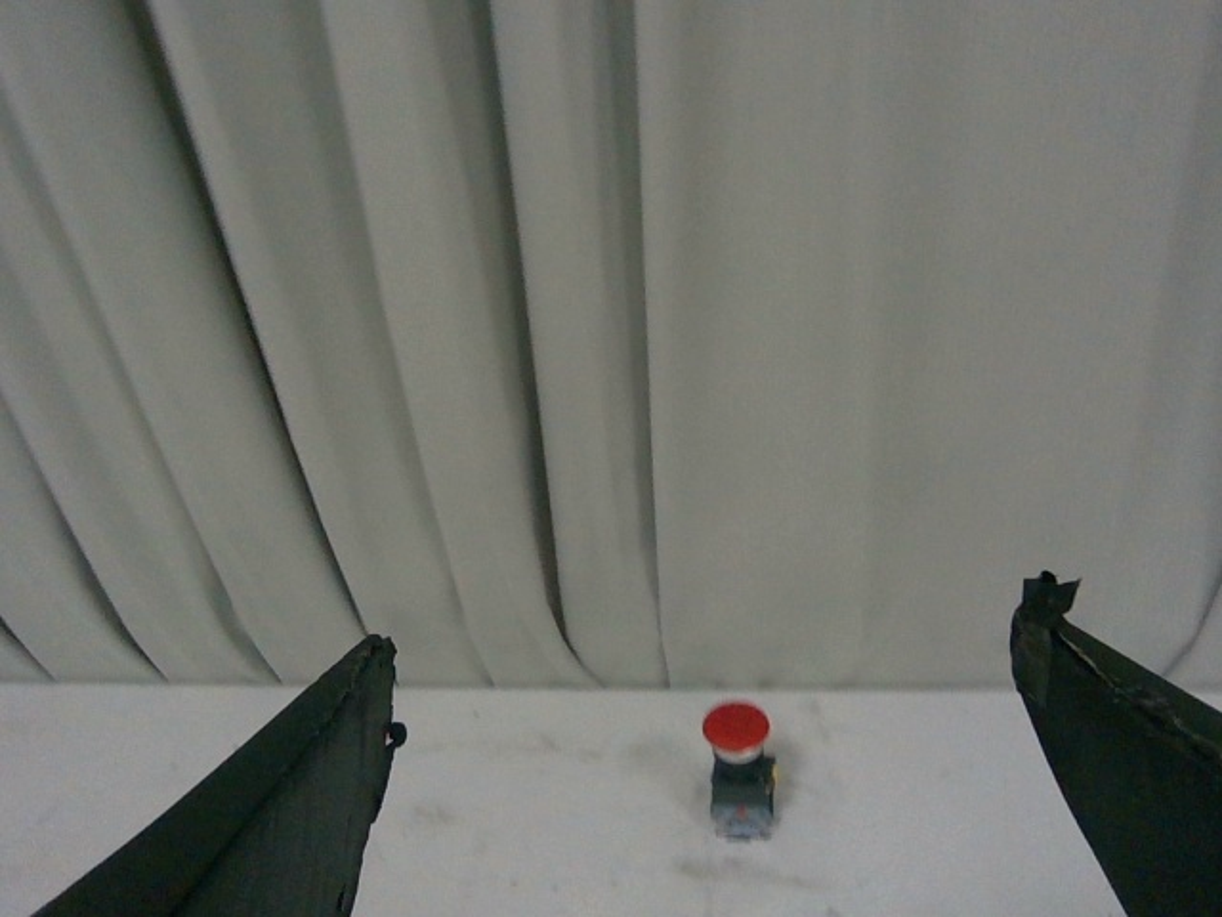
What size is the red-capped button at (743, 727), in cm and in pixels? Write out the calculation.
Physical span ~ 3.6 cm
Edge pixels: (703, 727), (768, 727)
Span in pixels = 768 - 703 = 65 px
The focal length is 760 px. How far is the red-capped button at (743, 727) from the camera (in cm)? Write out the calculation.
Depth = focal length * physical span / span in pixels = 760 * 3.6 / 65 = 42.1 cm
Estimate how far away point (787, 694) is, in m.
0.554
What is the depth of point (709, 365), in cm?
42.6
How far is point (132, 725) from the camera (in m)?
0.628
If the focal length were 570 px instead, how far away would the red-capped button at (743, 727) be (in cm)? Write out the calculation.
Depth = focal length * physical span / span in pixels = 570 * 3.6 / 65 = 31.6 cm
